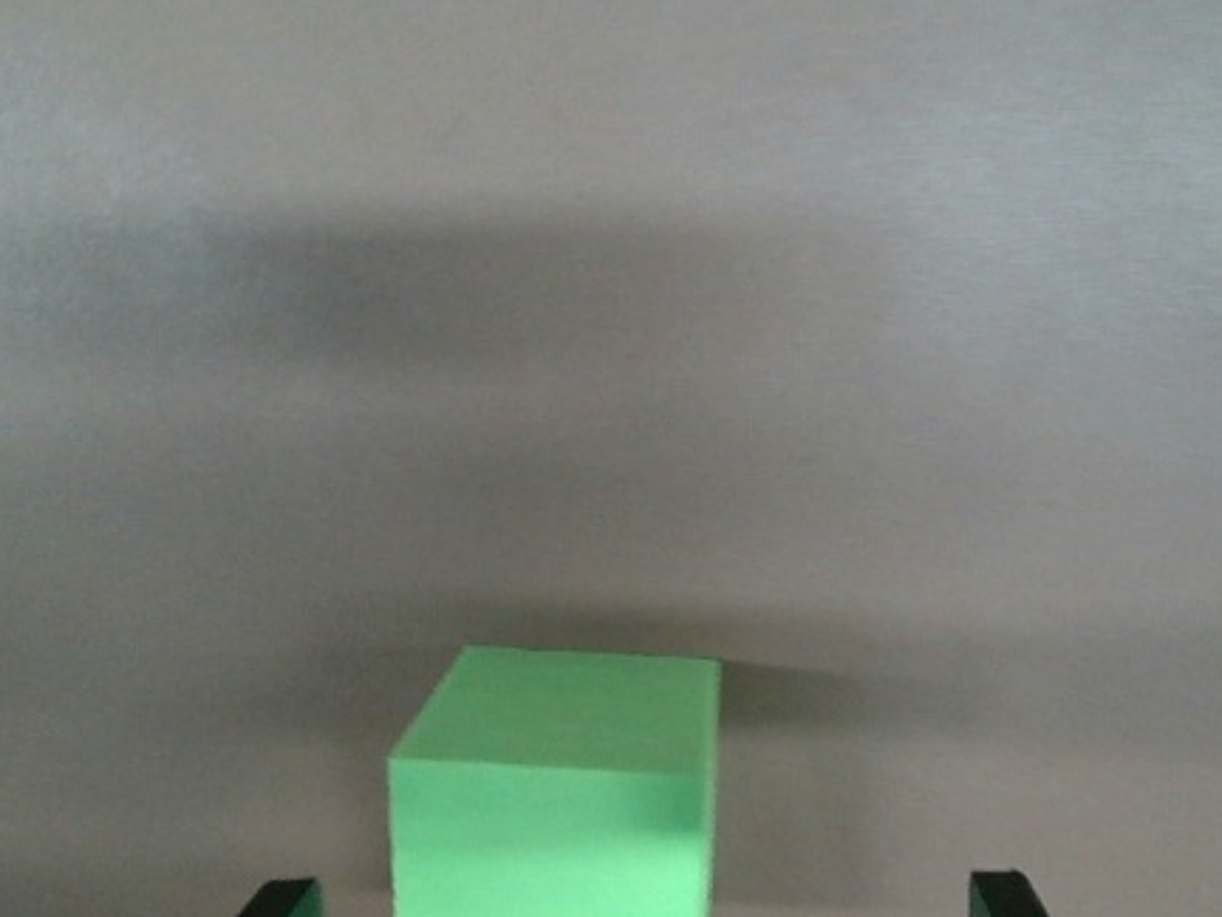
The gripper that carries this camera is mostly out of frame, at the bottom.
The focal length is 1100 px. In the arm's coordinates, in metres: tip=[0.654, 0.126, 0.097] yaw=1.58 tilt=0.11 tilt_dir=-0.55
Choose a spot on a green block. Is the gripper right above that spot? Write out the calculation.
Green block: at (555, 771)
Where the gripper would land: (678, 750)
Error right in the image ~ -0.022 m
Error up in the image ~ -0.001 m
Image right, in the arm's axes = (cos(yaw), sin(yaw)) = (cos(1.58), sin(1.58)) = (-0.009, 1.000)
Image up, in the arm's axes = (-sin(yaw), cos(yaw)) = (-1.000, -0.009)
Move = error right * image right + error up * image up = -0.022 * (-0.009, 1.000) + (-0.001) * (-1.000, -0.009) = (0.001, -0.022) m
Goal = tip + move = (0.654, 0.126) + (0.001, -0.022) = (0.655, 0.104) m
Distance to move = sqrt(0.001**2 + (-0.022)**2) = 0.022 m
Lined up (within 0.02 m)? 0.022 >= 0.02, so no
